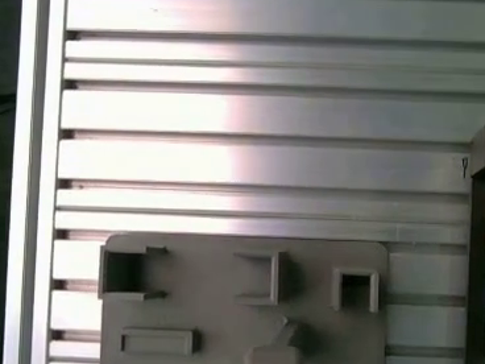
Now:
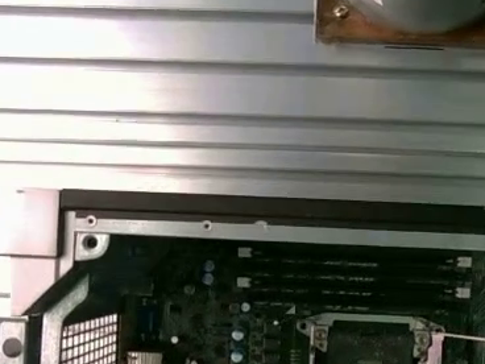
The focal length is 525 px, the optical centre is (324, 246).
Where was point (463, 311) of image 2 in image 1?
out of view
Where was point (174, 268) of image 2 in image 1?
out of view
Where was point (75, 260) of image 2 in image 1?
out of view
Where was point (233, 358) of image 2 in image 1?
out of view
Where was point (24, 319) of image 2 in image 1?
out of view
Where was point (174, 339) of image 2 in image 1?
out of view
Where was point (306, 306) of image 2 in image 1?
out of view
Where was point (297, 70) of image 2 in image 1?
out of view
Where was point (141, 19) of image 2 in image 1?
out of view
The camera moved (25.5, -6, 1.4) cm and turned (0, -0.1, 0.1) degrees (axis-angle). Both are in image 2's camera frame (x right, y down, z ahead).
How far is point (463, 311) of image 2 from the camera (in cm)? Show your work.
Match in image 1: out of view, so can't triangulate
Estimated depth ≈ 36.1 cm
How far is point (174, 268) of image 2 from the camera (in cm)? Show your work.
Match in image 1: out of view, so can't triangulate
Estimated depth ≈ 37.0 cm
